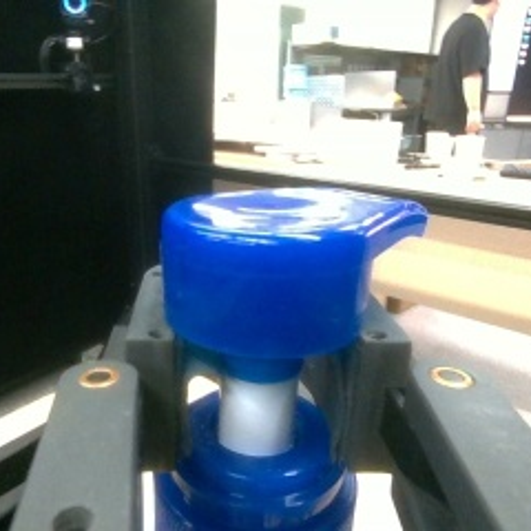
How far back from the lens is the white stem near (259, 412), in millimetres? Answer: 79 millimetres
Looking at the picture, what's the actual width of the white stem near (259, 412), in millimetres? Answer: 12 millimetres
